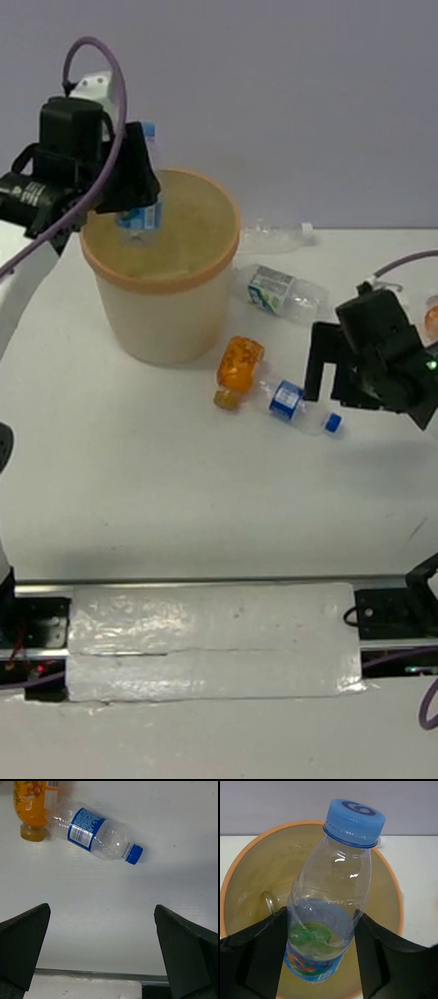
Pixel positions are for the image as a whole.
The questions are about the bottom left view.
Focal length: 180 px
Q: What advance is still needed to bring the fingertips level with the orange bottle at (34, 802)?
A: About 18.1 centimeters.
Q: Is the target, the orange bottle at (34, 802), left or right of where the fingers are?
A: Should be left.
